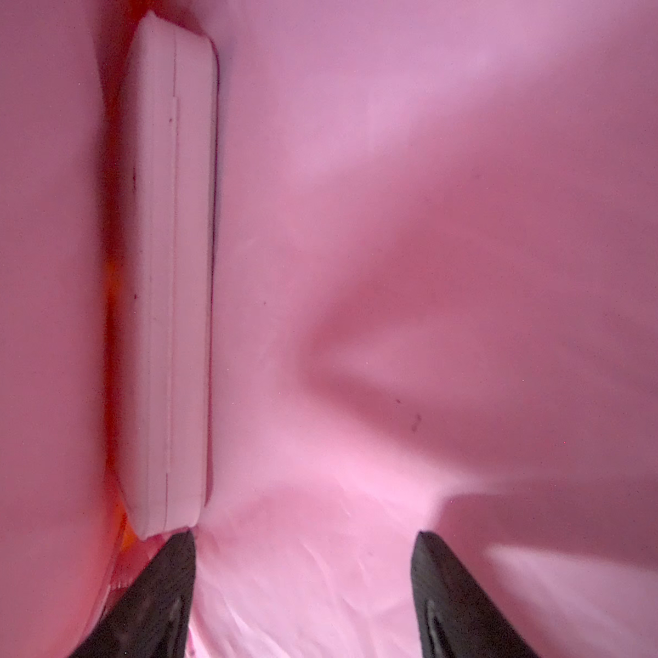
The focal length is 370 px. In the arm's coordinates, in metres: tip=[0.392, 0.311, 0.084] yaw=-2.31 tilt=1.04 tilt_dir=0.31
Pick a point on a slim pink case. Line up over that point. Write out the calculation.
Slim pink case: at (170, 80)
Going straight down, the gripper lands at: (374, 520)
Error right in the image ≈ -0.055 m
Error up in the image ≈ 0.135 m
Image right, in the arm's axes = (cos(yaw), sin(yaw)) = (cos(-2.31), sin(-2.31)) = (-0.674, -0.739)
Image up, in the arm's axes = (-sin(yaw), cos(yaw)) = (0.739, -0.674)
Move = error right × image right + error up × image up = -0.055 × (-0.674, -0.739) + 0.135 × (0.739, -0.674) = (0.137, -0.050) m
Target = tip + move = (0.392, 0.311) + (0.137, -0.050) = (0.529, 0.261) m
Length of the move = √(0.137² + (-0.050)²) = 0.146 m
Lined up already (within 0.02 m)? 0.146 ≥ 0.02, so no
